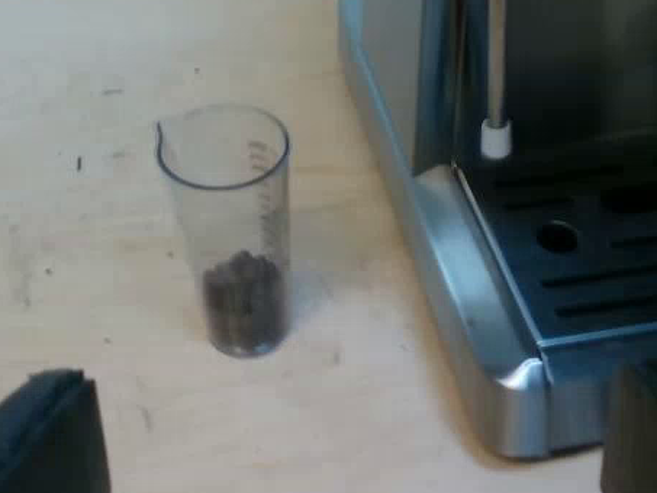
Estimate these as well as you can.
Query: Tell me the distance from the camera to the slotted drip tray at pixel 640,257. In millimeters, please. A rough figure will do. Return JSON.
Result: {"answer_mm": 374}
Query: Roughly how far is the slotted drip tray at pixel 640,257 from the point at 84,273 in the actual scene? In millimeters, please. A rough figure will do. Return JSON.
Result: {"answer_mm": 267}
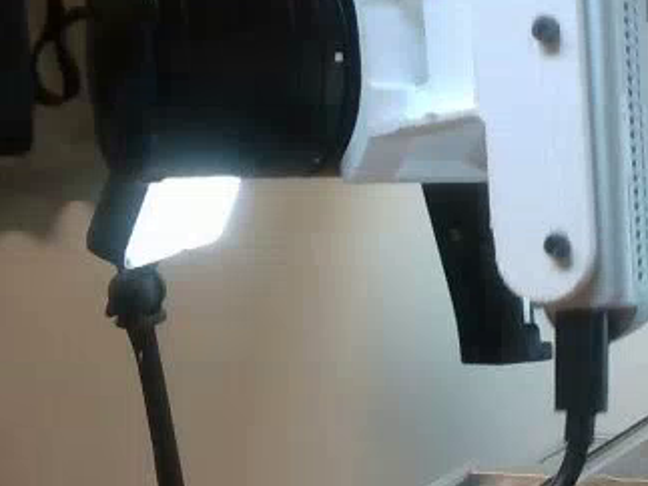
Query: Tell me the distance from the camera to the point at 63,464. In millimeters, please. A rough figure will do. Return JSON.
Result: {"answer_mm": 2172}
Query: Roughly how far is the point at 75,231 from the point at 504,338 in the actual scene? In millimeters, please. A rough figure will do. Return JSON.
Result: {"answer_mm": 1750}
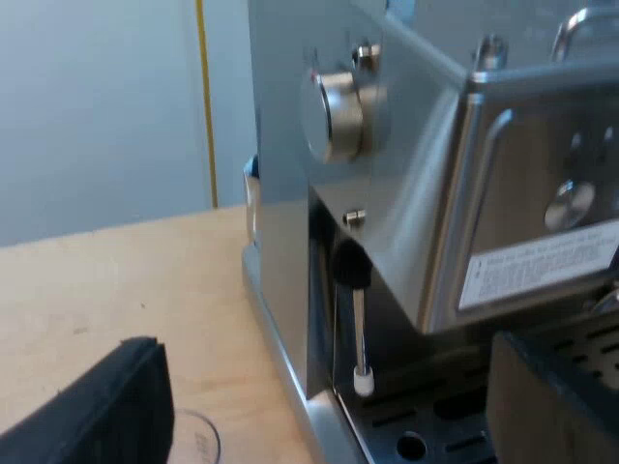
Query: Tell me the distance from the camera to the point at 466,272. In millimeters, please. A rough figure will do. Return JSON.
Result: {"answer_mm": 204}
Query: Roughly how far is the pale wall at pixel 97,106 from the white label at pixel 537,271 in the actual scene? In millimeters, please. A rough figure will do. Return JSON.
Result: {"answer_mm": 858}
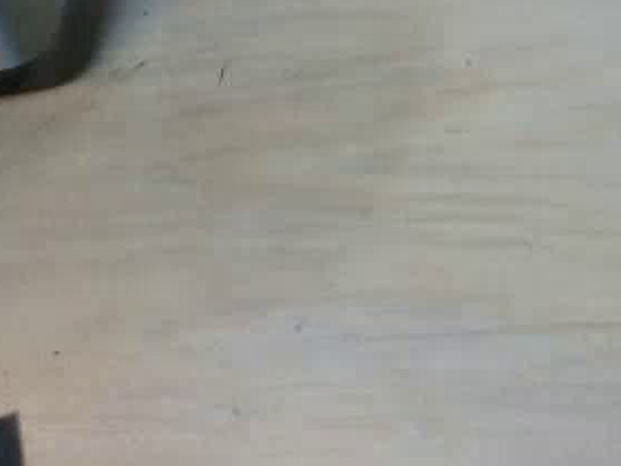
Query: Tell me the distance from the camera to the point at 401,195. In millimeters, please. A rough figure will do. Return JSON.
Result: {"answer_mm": 329}
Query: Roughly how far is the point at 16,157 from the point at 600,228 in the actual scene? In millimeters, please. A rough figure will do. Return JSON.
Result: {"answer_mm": 157}
